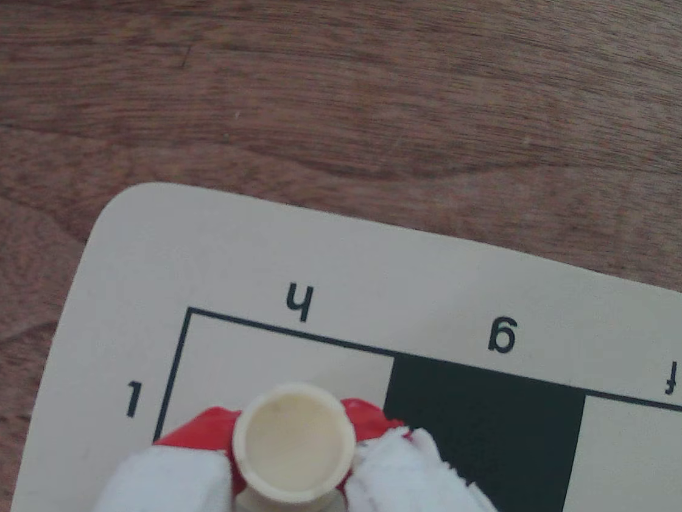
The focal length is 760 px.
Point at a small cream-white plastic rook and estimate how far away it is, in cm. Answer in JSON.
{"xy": [295, 431], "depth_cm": 10.6}
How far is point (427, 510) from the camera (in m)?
0.091
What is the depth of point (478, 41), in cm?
14.7
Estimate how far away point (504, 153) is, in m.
0.140
